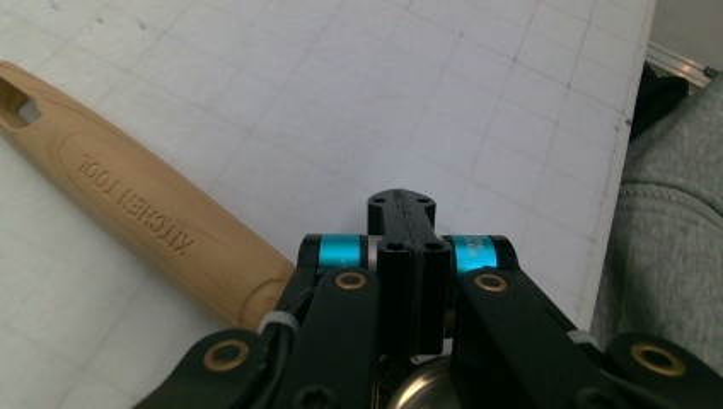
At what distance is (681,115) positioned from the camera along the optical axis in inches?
7.04

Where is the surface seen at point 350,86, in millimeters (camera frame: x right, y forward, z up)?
(-4, 135, 43)

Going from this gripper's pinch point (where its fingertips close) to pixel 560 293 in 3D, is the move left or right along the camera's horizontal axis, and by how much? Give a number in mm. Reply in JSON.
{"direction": "right", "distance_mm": 53}

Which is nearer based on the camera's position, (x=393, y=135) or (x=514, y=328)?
(x=514, y=328)

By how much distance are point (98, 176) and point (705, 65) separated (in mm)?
1286

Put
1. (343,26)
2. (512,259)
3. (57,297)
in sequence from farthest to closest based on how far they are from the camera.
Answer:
(343,26) → (57,297) → (512,259)

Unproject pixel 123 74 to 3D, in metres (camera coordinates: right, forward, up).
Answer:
(-0.081, 0.125, 0.044)

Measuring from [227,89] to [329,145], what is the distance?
41 millimetres

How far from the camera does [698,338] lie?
0.134 m

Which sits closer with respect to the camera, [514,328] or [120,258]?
[514,328]

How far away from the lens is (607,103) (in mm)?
148

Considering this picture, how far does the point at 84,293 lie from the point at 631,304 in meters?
0.192

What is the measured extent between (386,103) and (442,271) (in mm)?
79

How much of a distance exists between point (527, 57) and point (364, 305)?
13.7 cm

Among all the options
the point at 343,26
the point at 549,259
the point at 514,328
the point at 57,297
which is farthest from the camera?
the point at 343,26

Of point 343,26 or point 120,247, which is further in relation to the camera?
point 343,26

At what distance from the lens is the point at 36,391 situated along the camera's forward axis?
0.092 metres

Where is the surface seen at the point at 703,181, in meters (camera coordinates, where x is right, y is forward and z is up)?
(0.147, 0.158, 0.010)

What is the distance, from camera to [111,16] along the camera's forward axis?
132 millimetres

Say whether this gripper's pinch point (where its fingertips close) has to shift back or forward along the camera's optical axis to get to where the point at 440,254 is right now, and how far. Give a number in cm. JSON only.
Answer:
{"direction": "back", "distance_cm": 4.1}

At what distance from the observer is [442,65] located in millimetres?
144

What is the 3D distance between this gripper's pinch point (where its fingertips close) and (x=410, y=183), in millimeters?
19

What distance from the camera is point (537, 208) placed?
5.01 inches

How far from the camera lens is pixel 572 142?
0.456 ft

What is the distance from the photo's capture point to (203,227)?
0.274ft

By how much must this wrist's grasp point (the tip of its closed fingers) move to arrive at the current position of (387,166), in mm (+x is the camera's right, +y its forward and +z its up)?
(-1, 12, 20)

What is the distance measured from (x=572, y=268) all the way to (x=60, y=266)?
154mm
